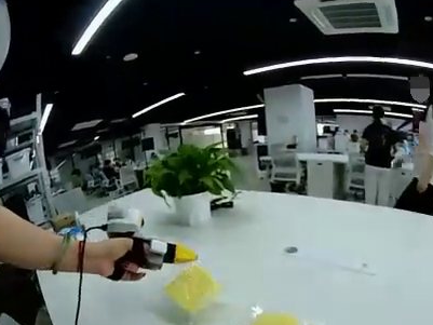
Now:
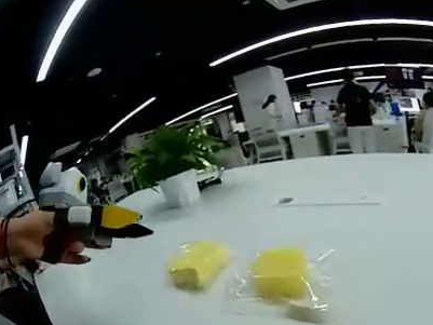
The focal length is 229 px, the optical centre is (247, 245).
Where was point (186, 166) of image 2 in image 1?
[203, 189]
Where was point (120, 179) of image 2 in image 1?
[133, 166]
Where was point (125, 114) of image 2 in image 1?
[151, 103]
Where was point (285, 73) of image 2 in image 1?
[315, 95]
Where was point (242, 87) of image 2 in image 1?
[270, 101]
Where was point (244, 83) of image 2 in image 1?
[273, 97]
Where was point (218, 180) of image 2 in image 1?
[230, 204]
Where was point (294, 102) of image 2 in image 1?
[318, 124]
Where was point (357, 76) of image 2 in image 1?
[385, 111]
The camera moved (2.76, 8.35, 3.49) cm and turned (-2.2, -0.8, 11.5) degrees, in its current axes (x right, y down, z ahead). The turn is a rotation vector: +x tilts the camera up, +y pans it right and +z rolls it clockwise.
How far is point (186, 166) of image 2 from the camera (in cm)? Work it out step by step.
Same point in image 1: (203, 189)
Lens distortion: too large to triangulate
Depth by eye ~ 78.9 cm
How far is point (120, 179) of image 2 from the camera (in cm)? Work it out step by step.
Same point in image 1: (133, 166)
Lens distortion: too large to triangulate
Depth by eye ~ 501.0 cm
